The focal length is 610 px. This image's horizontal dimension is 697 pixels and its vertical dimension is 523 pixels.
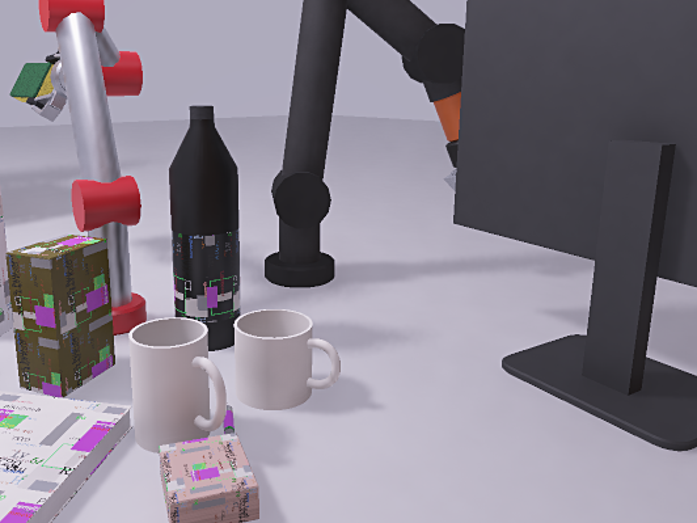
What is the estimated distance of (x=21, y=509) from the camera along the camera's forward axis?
0.457 m

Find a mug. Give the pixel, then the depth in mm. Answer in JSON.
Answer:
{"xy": [278, 361], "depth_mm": 642}

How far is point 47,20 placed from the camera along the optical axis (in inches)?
31.15

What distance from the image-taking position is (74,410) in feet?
1.945

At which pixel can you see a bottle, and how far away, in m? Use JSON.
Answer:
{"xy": [206, 230], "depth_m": 0.743}

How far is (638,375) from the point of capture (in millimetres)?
708

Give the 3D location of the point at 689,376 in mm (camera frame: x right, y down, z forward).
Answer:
(389, 130, 755)

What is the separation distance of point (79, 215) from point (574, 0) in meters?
0.664

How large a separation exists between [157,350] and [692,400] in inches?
22.12

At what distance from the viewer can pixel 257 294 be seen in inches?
39.54

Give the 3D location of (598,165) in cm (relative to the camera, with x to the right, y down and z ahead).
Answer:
(27.9, -10.9, 71.4)

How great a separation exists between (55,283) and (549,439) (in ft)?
1.725

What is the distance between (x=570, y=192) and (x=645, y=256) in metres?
0.123

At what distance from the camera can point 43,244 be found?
26.16 inches

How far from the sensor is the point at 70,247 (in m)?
0.657

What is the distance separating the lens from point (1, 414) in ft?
1.901
